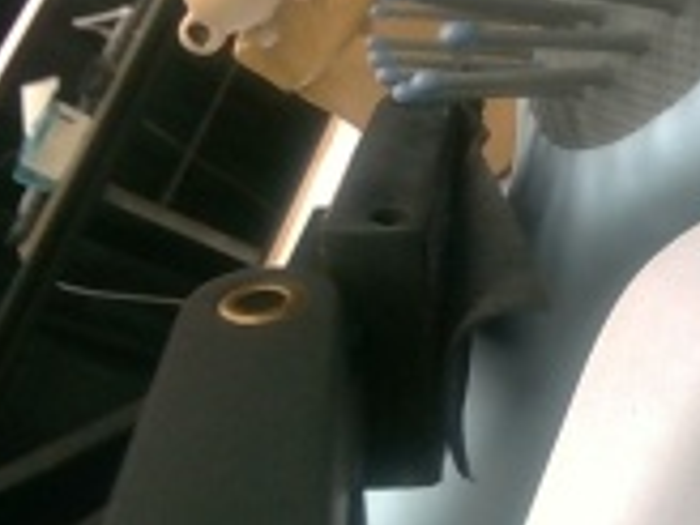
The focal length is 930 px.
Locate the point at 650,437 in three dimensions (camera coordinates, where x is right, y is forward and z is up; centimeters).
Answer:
(5.5, 16.5, -3.3)

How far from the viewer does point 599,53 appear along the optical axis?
0.086 meters

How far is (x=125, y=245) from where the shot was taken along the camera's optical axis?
171.4cm

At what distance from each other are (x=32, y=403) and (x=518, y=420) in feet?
5.316

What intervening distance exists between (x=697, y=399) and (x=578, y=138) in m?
0.087

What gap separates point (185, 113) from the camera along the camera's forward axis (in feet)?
5.789

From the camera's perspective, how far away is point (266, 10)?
234 mm

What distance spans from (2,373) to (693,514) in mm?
1051

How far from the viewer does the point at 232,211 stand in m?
1.785

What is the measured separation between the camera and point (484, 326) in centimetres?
8.9

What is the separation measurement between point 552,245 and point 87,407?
1.629 m

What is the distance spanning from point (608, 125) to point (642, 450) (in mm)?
98

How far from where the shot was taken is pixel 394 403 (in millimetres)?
85

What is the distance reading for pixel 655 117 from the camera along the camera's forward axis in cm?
8.2

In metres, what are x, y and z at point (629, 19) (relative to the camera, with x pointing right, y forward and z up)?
(0.026, 0.083, 0.023)

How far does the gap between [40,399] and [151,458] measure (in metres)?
1.637

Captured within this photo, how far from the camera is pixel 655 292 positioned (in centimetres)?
18.1

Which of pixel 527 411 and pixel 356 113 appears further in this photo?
pixel 356 113

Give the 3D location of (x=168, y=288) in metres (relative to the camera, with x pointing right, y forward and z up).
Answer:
(-0.300, 1.735, -0.042)
